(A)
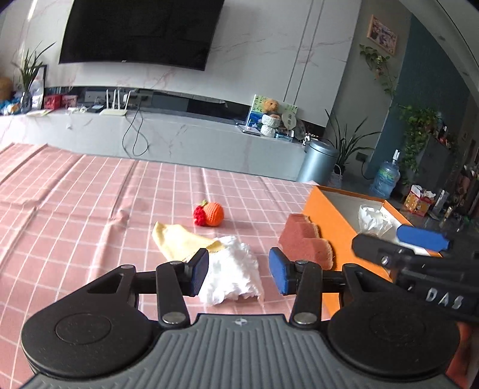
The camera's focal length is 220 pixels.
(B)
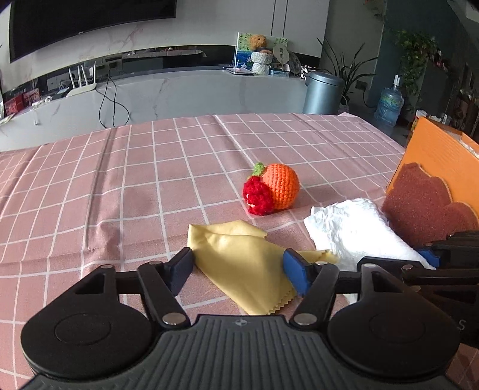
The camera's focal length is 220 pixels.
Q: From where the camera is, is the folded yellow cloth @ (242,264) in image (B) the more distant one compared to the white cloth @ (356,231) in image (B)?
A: Nope.
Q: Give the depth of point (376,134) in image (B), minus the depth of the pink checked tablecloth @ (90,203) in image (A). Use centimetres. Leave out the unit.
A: 7.3
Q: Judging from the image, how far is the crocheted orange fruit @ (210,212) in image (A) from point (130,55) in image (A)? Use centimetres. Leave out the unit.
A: 152.8
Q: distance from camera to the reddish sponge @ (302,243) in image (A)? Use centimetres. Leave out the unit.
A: 31.3
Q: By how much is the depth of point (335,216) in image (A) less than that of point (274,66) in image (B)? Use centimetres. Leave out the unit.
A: 105.8
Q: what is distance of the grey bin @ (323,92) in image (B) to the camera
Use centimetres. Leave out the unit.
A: 125.4
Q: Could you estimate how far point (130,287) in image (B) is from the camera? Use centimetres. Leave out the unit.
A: 8.2
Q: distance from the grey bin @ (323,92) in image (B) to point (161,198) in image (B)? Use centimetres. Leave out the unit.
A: 139.2
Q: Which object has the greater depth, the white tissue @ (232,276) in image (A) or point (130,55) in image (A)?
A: point (130,55) in image (A)
